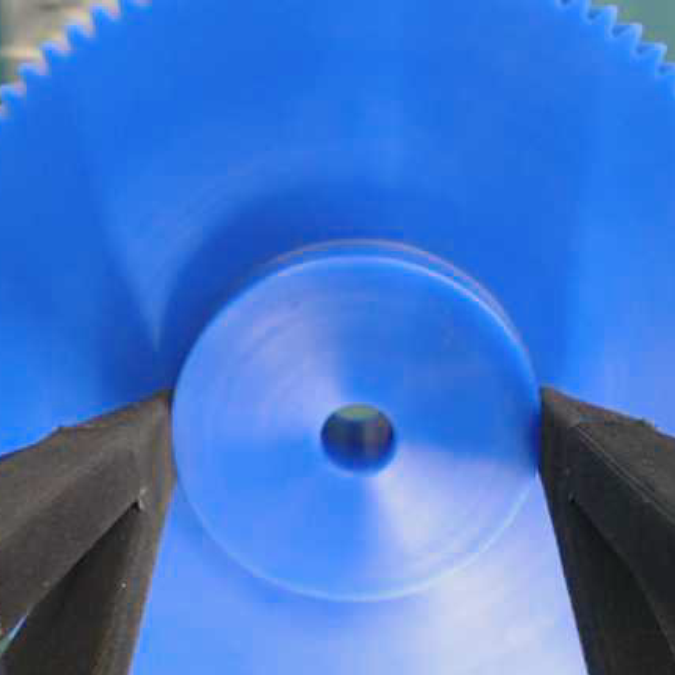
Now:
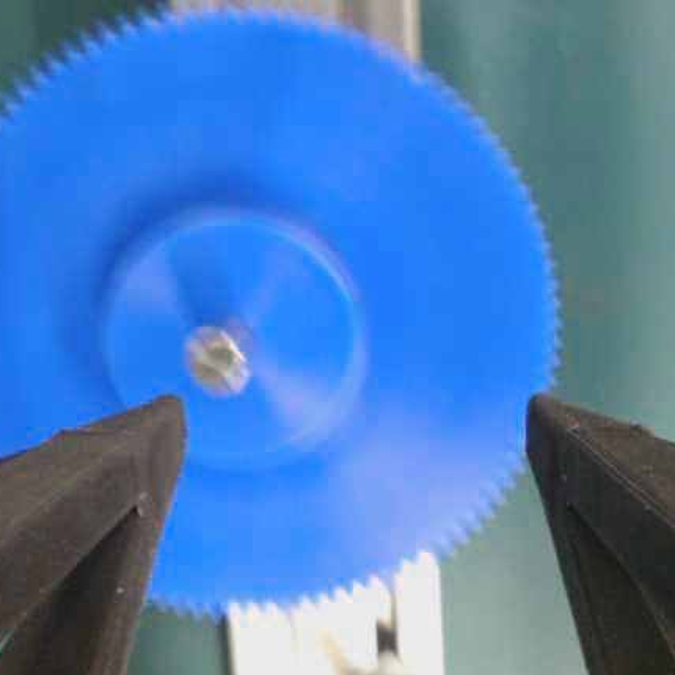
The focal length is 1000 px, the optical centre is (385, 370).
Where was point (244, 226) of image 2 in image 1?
out of view
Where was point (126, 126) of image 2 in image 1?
out of view
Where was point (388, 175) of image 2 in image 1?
out of view
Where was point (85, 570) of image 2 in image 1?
on the gripper
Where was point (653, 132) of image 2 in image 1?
out of view
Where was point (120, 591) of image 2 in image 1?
on the gripper
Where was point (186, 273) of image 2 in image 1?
out of view
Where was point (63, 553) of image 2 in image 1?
on the gripper
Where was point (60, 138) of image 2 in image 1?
out of view
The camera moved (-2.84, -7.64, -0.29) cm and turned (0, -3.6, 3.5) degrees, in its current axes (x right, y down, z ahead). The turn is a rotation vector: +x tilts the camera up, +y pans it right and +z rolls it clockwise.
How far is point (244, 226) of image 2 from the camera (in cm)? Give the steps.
In image 1: out of view, so can't triangulate
Estimated depth ≈ 23.5 cm
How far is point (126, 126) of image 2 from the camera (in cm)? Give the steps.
In image 1: out of view, so can't triangulate
Estimated depth ≈ 23.6 cm
